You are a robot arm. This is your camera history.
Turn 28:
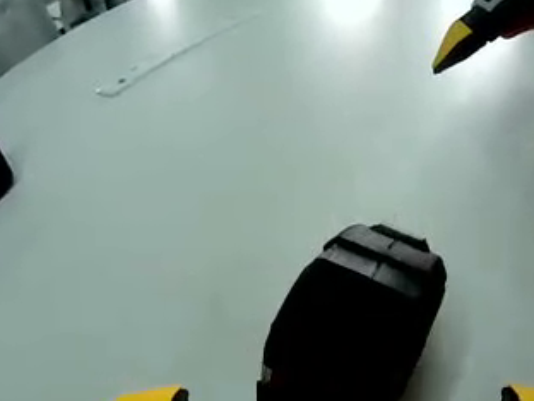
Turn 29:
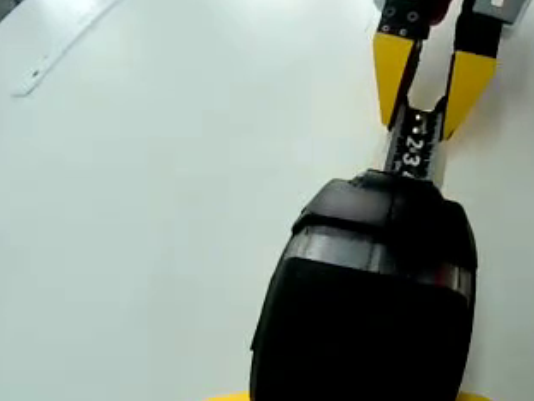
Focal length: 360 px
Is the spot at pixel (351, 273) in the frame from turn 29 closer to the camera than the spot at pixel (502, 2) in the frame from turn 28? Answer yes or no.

yes

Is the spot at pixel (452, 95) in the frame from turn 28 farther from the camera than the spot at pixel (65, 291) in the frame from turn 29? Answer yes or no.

yes

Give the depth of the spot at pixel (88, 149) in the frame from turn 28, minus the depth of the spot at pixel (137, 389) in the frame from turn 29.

7.9 inches

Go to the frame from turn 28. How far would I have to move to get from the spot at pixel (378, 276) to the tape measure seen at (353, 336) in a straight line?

0.8 inches

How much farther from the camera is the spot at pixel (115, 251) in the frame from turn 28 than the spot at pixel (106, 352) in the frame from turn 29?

3.2 inches

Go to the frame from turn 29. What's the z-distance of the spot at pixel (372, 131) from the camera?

7.6 inches

